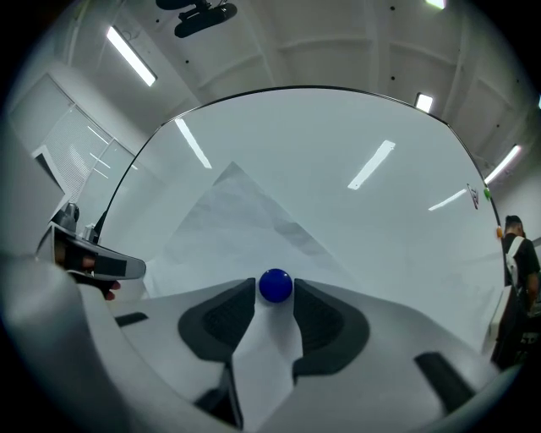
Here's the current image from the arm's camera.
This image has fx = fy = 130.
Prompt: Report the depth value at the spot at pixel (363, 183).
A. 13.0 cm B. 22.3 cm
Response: A

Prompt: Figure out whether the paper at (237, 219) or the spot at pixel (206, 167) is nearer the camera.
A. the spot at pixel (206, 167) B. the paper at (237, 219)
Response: B

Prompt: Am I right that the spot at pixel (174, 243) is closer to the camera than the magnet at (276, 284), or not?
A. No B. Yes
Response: A

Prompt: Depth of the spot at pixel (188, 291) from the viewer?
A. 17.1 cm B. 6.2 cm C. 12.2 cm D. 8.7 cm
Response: C

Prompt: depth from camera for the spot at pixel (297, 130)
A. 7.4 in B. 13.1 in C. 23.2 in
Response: A

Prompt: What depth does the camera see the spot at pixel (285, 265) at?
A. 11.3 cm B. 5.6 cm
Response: A

